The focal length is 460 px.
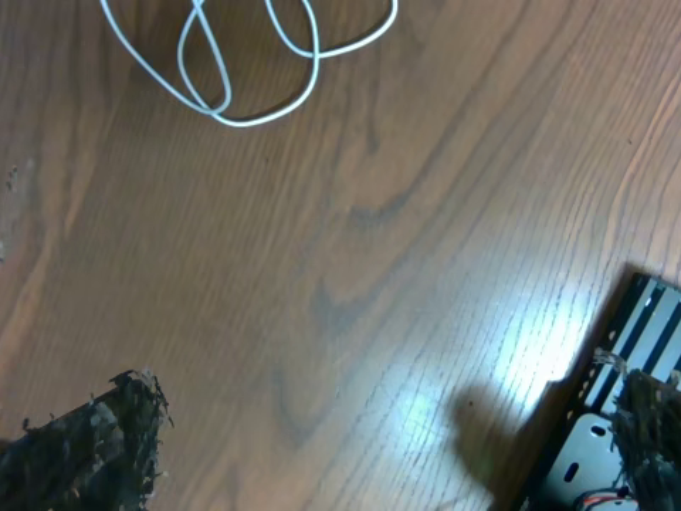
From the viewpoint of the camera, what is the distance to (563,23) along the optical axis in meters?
0.307

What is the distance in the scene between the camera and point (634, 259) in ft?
1.054

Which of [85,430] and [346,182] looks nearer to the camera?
[85,430]

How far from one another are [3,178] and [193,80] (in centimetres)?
15.8

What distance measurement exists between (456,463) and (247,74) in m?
0.327

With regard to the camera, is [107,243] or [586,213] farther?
[107,243]

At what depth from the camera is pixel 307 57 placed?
0.323 metres

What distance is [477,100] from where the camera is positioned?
0.318 meters

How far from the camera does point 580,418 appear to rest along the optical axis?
0.312 meters

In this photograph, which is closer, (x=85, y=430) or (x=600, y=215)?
(x=85, y=430)

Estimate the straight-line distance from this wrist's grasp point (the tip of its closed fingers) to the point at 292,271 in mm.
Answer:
252

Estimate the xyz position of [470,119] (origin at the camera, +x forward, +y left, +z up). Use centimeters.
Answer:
(31.9, -9.2, 9.6)

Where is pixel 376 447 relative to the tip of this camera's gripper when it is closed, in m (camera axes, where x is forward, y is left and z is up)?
(0.258, -0.021, -0.113)

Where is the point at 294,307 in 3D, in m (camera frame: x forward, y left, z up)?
(0.345, 0.033, -0.038)

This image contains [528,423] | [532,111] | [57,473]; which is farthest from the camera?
[528,423]

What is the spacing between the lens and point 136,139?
0.340 m

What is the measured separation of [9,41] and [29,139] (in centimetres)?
6.8

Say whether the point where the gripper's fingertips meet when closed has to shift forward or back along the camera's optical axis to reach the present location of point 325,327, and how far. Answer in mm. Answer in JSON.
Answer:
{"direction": "forward", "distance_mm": 250}

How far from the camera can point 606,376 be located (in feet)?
1.023

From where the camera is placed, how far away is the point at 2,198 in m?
0.353

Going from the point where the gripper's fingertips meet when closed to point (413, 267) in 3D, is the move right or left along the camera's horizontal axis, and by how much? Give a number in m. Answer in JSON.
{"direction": "right", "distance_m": 0.047}

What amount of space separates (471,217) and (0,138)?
34.5cm

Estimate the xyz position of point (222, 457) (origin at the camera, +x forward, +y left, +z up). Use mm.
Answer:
(363, 91, -156)

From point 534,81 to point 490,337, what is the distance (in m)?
0.187

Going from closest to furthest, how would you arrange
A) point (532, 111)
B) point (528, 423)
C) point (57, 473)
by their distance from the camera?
point (57, 473), point (532, 111), point (528, 423)

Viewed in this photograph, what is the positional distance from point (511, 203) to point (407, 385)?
155mm

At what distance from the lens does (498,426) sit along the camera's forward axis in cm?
34.3
